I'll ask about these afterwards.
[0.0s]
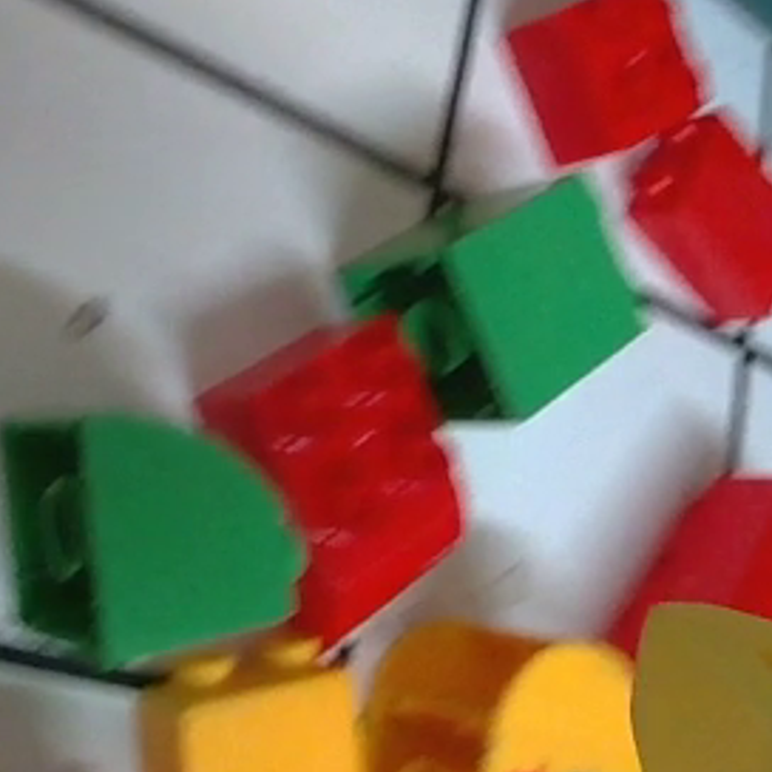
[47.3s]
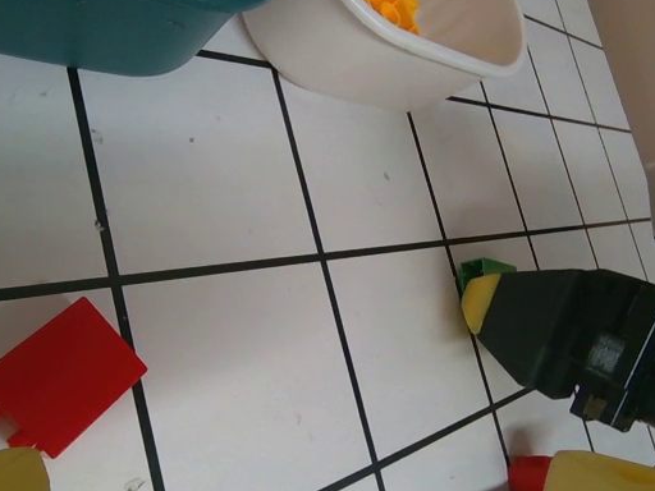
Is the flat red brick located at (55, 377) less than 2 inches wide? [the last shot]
yes
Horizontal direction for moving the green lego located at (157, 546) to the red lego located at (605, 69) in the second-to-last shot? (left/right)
right
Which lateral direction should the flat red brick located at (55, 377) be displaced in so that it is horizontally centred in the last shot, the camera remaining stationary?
right
